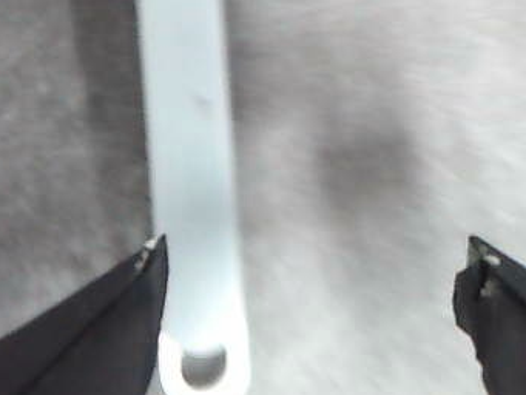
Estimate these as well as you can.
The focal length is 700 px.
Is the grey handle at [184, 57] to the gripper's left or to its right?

Should be left.

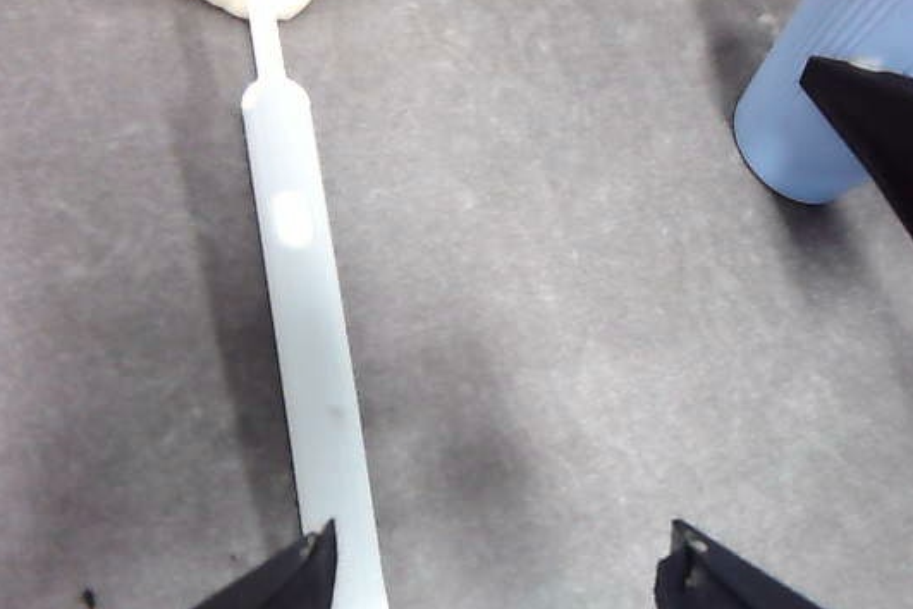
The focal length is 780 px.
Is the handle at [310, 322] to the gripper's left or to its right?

Should be left.

